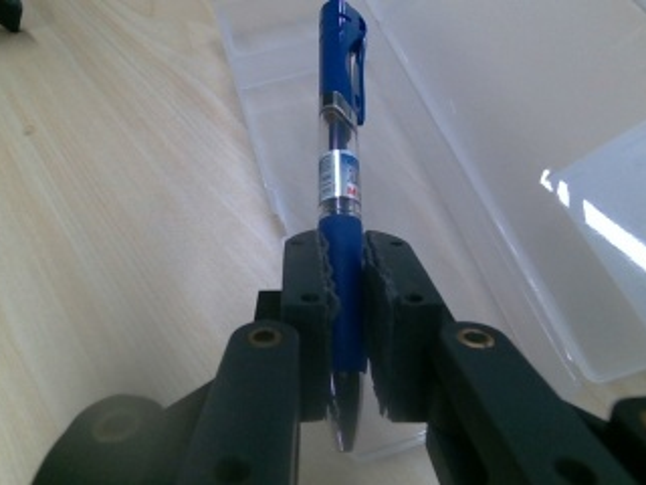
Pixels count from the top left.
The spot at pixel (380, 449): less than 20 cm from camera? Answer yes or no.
Yes
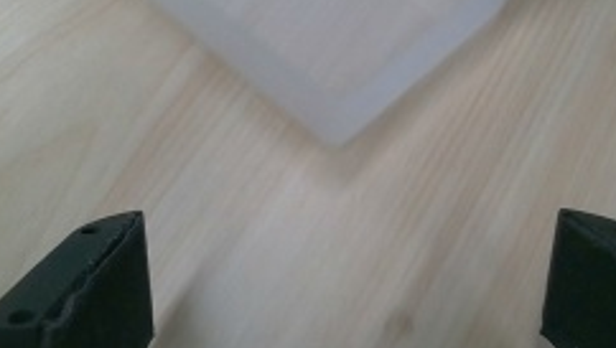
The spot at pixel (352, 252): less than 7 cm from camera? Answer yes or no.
No
